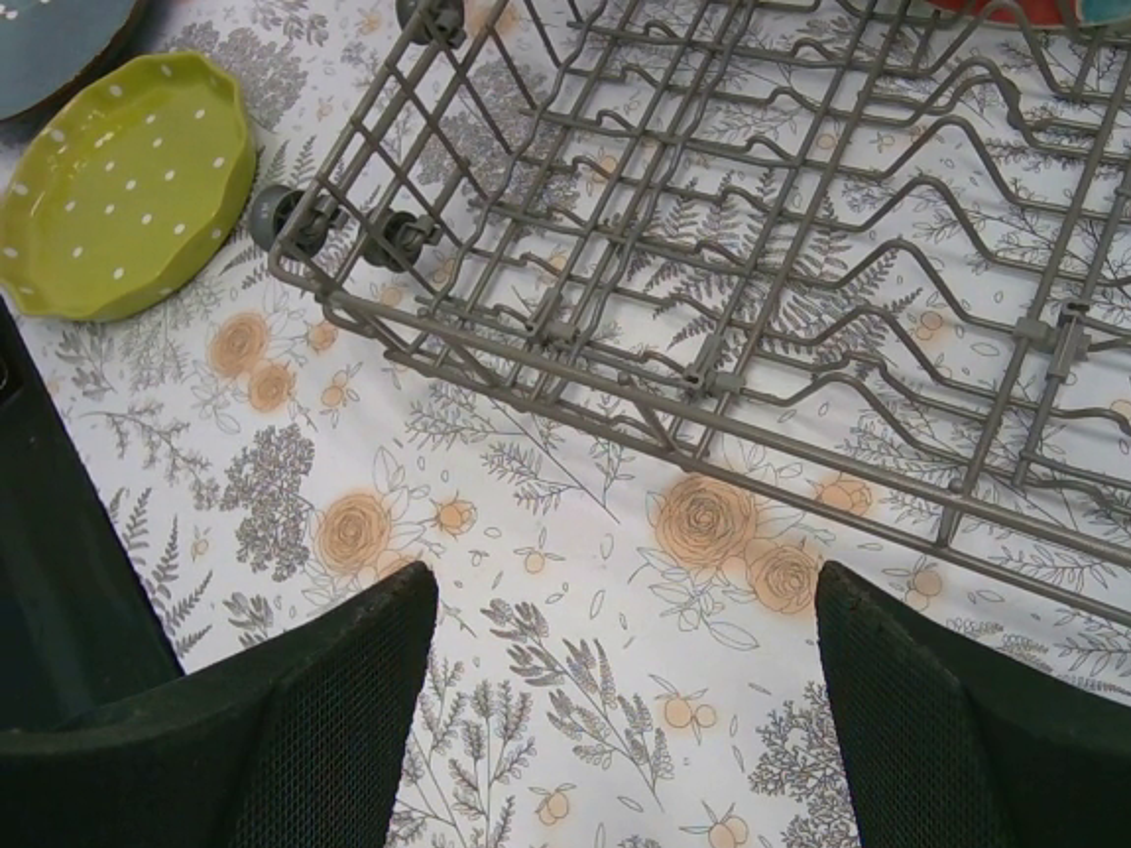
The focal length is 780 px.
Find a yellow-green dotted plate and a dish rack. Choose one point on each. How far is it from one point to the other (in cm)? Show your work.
Yellow-green dotted plate: pixel (128, 191), depth: about 48.8 cm
Dish rack: pixel (833, 274), depth: about 33.5 cm
Offset in the image plane: about 42.0 cm
Depth offset = 48.8 - 33.5 = 15.3 cm
Distance = sqrt(offset in the image plane^2 + depth offset^2) = sqrt(42.0^2 + 15.3^2) = 44.7 cm
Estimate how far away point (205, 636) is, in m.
0.38
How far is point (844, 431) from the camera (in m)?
0.31
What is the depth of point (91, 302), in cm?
46.3
